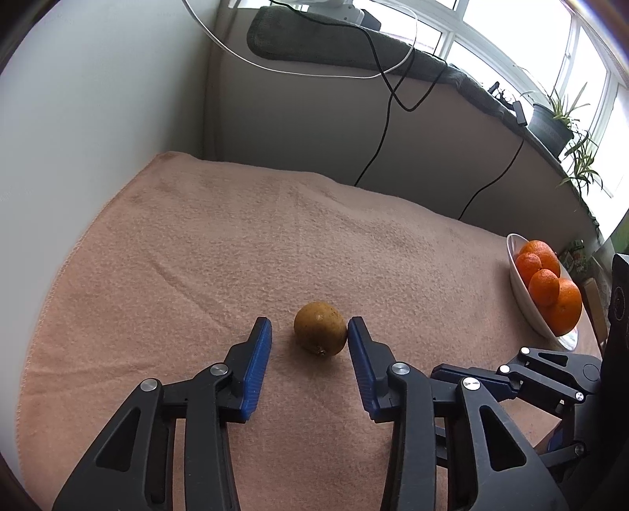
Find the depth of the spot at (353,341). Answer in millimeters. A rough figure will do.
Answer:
104
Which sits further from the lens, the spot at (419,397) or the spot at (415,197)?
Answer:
spot at (415,197)
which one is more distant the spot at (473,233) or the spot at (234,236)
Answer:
spot at (473,233)
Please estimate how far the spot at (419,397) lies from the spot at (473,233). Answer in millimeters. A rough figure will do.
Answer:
285
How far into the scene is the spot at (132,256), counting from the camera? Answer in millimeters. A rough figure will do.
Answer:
127
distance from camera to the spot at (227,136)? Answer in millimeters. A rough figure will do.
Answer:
329
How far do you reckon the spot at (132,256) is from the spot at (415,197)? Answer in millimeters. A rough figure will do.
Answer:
427
